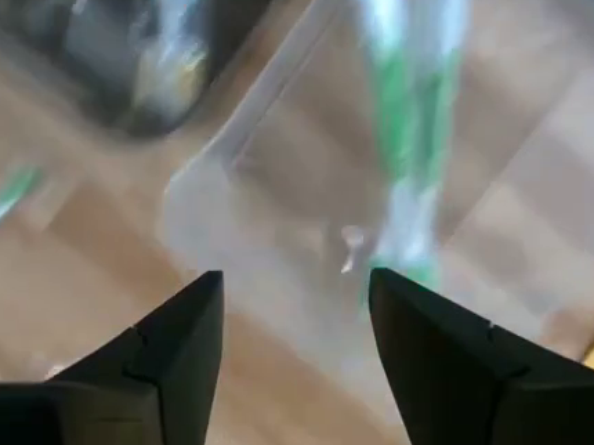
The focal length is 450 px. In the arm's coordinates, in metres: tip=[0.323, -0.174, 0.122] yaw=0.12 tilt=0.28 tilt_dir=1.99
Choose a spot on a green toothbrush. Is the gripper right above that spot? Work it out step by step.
Green toothbrush: pixel (406, 98)
Spot straight below the gripper: (297, 222)
Gap right in the picture: about 0.054 m
Gap up in the picture: about 0.063 m
Picture right, in the arm's axes = (cos(yaw), sin(yaw)) = (cos(0.12), sin(0.12)) = (0.993, 0.120)
Picture up, in the arm's axes = (-sin(yaw), cos(yaw)) = (-0.120, 0.993)
Move = gap right * picture right + gap up * picture up = 0.054 * (0.993, 0.120) + 0.063 * (-0.120, 0.993) = (0.046, 0.069) m
New position = tip + move = (0.323, -0.174) + (0.046, 0.069) = (0.369, -0.105) m
Length of the move = sqrt(0.046^2 + 0.069^2) = 0.083 m
Lined up (within 0.02 m)? 0.083 >= 0.02, so no
